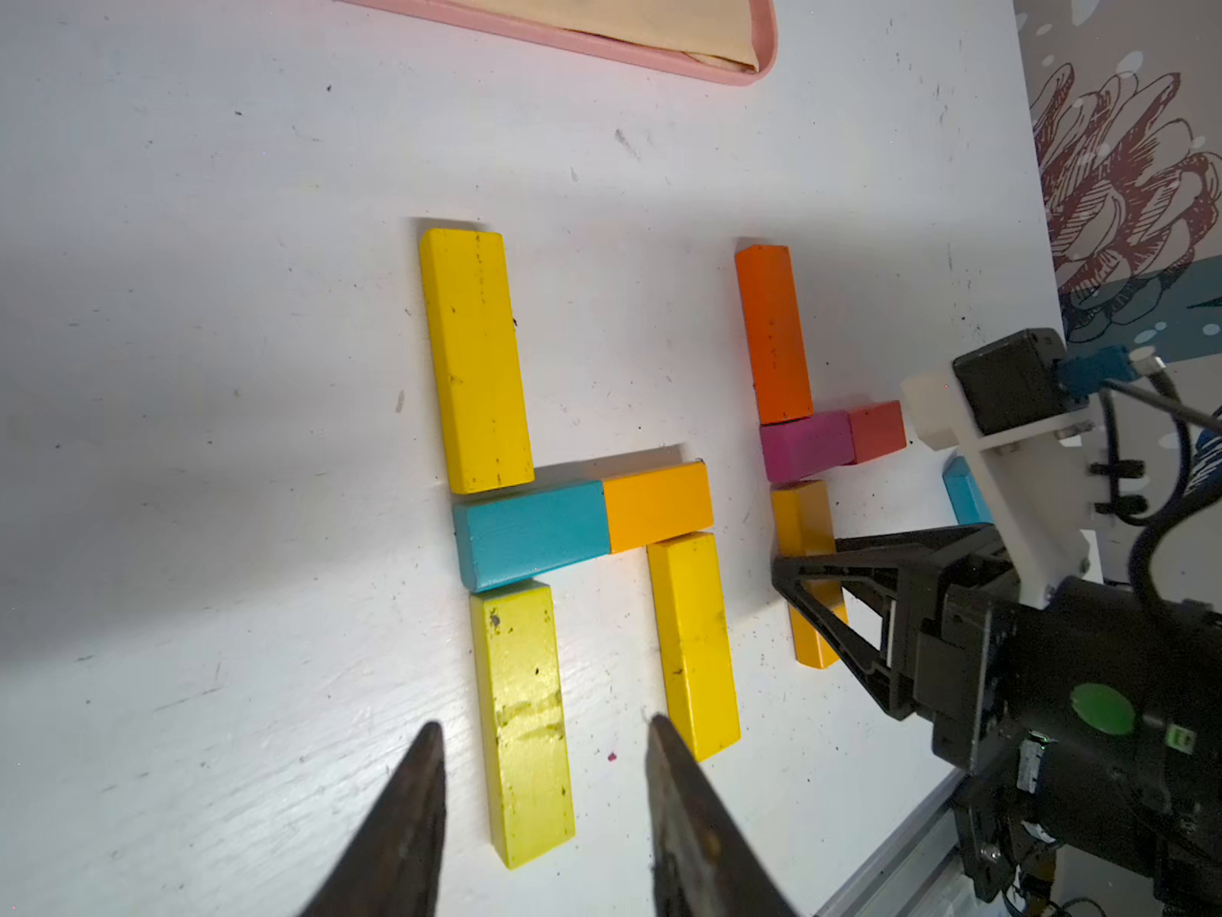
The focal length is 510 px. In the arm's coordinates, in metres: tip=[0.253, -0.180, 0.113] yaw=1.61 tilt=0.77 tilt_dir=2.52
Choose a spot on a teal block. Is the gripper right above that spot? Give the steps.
Teal block: at (522, 536)
Spot straight below the gripper: (397, 632)
Error right in the picture ≈ 0.041 m
Error up in the picture ≈ 0.030 m
Picture right, in the arm's axes = (cos(yaw), sin(yaw)) = (cos(1.61), sin(1.61)) = (-0.039, 0.999)
Picture up, in the arm's axes = (-sin(yaw), cos(yaw)) = (-0.999, -0.039)
Move = error right × picture right + error up × picture up = 0.041 × (-0.039, 0.999) + 0.030 × (-0.999, -0.039) = (-0.032, 0.040) m
Target = tip + move = (0.253, -0.180) + (-0.032, 0.040) = (0.221, -0.140) m
Distance to move = √((-0.032)² + 0.040²) = 0.051 m
Lined up (within 0.02 m)? 0.051 ≥ 0.02, so no
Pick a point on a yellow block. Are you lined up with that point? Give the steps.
Yellow block: at (465, 278)
Spot straight below the gripper: (397, 632)
Error right in the picture ≈ 0.018 m
Error up in the picture ≈ 0.118 m
Picture right, in the arm's axes = (cos(yaw), sin(yaw)) = (cos(1.61), sin(1.61)) = (-0.039, 0.999)
Picture up, in the arm's axes = (-sin(yaw), cos(yaw)) = (-0.999, -0.039)
Move = error right × picture right + error up × picture up = 0.018 × (-0.039, 0.999) + 0.118 × (-0.999, -0.039) = (-0.119, 0.013) m
Target = tip + move = (0.253, -0.180) + (-0.119, 0.013) = (0.134, -0.167) m
Distance to move = √((-0.119)² + 0.013²) = 0.120 m
Lined up (within 0.02 m)? 0.120 ≥ 0.02, so no
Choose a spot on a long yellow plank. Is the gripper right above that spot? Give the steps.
Long yellow plank: at (684, 558)
Spot straight below the gripper: (397, 632)
Error right in the picture ≈ 0.122 m
Error up in the picture ≈ 0.019 m
Picture right, in the arm's axes = (cos(yaw), sin(yaw)) = (cos(1.61), sin(1.61)) = (-0.039, 0.999)
Picture up, in the arm's axes = (-sin(yaw), cos(yaw)) = (-0.999, -0.039)
Move = error right × picture right + error up × picture up = 0.122 × (-0.039, 0.999) + 0.019 × (-0.999, -0.039) = (-0.024, 0.121) m
Target = tip + move = (0.253, -0.180) + (-0.024, 0.121) = (0.229, -0.059) m
Distance to move = √((-0.024)² + 0.121²) = 0.123 m
Lined up (within 0.02 m)? 0.123 ≥ 0.02, so no
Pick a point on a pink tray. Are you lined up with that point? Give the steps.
Pink tray: at (602, 49)
Spot straight below the gripper: (397, 632)
Error right in the picture ≈ 0.083 m
Error up in the picture ≈ 0.236 m
Picture right, in the arm's axes = (cos(yaw), sin(yaw)) = (cos(1.61), sin(1.61)) = (-0.039, 0.999)
Picture up, in the arm's axes = (-sin(yaw), cos(yaw)) = (-0.999, -0.039)
Move = error right × picture right + error up × picture up = 0.083 × (-0.039, 0.999) + 0.236 × (-0.999, -0.039) = (-0.239, 0.074) m
Target = tip + move = (0.253, -0.180) + (-0.239, 0.074) = (0.014, -0.106) m
Distance to move = √((-0.239)² + 0.074²) = 0.250 m
Lined up (within 0.02 m)? 0.250 ≥ 0.02, so no
